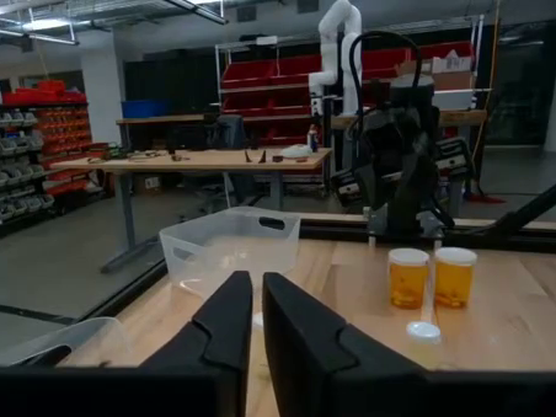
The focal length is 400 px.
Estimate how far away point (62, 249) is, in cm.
359.4
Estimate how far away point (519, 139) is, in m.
4.770
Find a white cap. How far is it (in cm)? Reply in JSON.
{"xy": [422, 331], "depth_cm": 45.0}
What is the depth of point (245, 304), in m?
0.084
